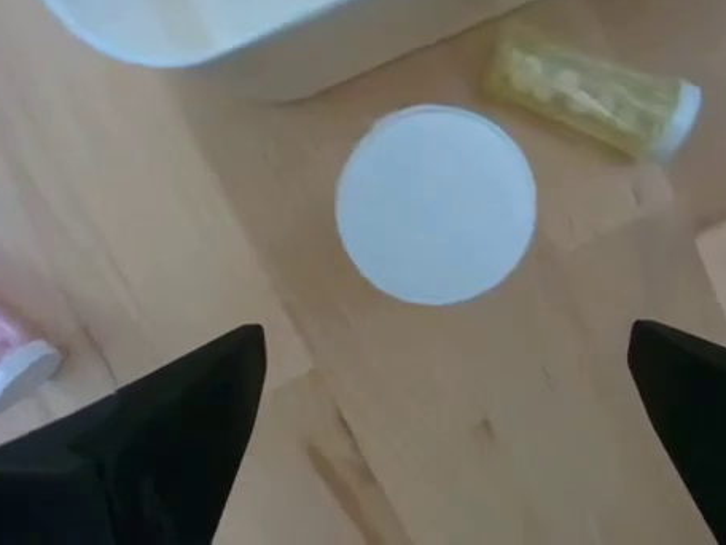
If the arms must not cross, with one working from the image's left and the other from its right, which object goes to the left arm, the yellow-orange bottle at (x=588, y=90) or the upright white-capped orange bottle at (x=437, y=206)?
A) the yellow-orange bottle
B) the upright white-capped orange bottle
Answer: B)
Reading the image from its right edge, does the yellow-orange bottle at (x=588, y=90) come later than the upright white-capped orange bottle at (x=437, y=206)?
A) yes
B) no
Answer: B)
